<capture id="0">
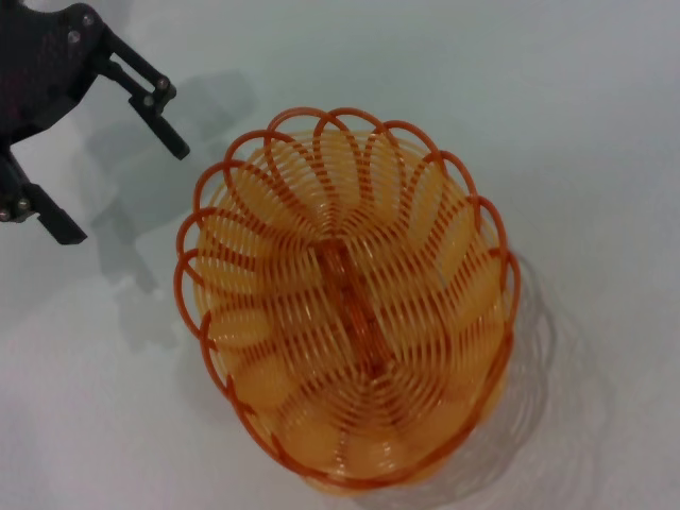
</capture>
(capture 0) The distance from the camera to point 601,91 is 0.379 meters.
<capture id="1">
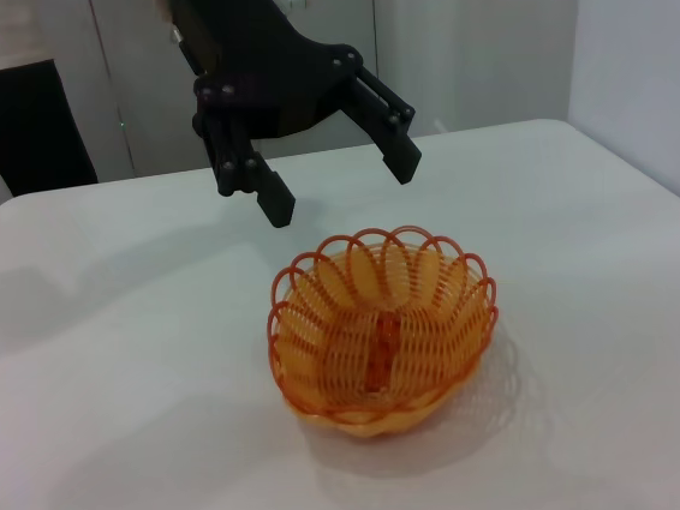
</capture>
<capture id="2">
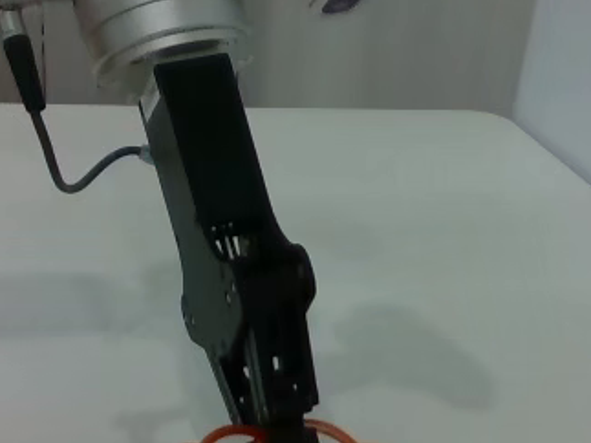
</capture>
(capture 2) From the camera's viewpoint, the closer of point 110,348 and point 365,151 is point 110,348.
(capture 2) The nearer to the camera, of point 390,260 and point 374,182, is point 390,260.
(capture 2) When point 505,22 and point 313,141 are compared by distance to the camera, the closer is point 313,141.
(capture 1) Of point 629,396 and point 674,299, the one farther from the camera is point 674,299.
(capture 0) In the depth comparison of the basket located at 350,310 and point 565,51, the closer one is the basket located at 350,310.
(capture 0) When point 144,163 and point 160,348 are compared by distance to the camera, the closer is point 160,348.
